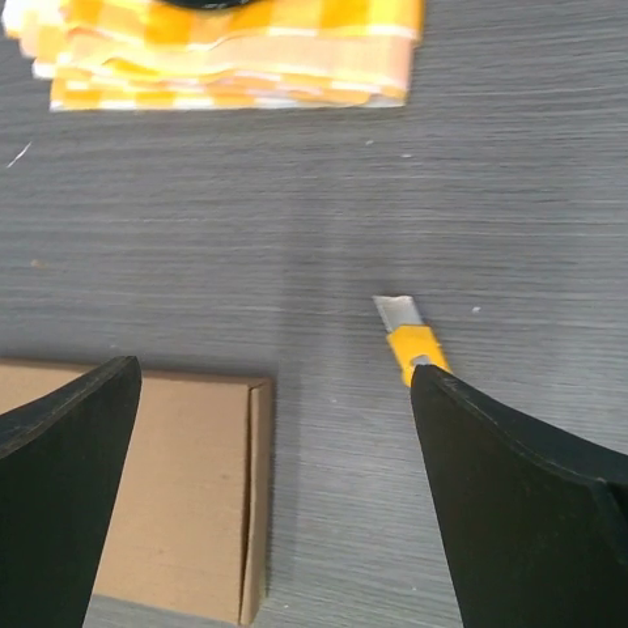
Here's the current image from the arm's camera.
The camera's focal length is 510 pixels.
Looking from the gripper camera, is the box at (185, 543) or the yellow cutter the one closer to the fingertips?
yellow cutter
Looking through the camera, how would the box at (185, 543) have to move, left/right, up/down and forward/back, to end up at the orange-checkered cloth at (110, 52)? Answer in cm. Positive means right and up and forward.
[-4.5, 27.6, 1.1]
